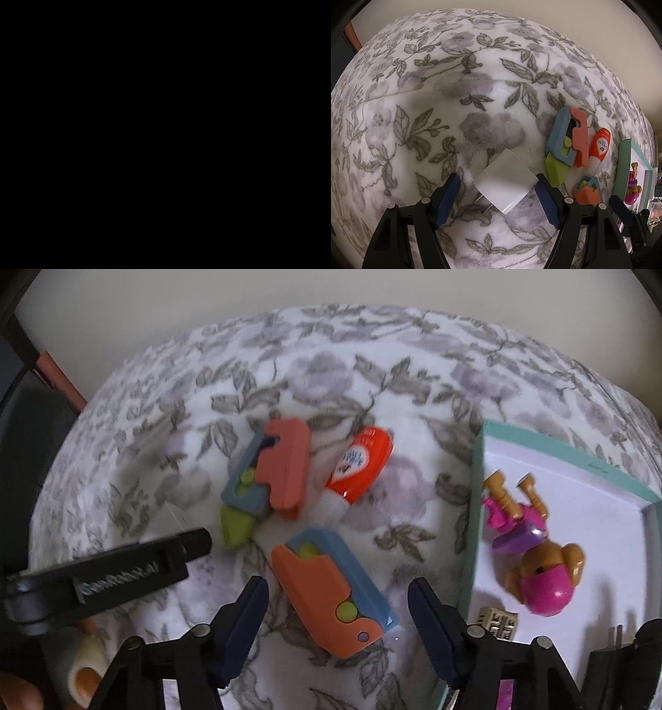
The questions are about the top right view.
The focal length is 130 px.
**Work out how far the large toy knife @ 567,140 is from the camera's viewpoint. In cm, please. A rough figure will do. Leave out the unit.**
12

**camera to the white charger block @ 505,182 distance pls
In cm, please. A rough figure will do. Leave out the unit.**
10

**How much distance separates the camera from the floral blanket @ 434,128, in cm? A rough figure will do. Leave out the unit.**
13

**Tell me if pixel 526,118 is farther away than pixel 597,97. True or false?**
False

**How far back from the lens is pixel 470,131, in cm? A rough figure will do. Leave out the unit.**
13

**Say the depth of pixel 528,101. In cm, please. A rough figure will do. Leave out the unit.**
14

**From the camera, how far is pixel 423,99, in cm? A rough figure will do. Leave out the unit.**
13

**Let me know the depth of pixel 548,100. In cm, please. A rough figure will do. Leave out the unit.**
15

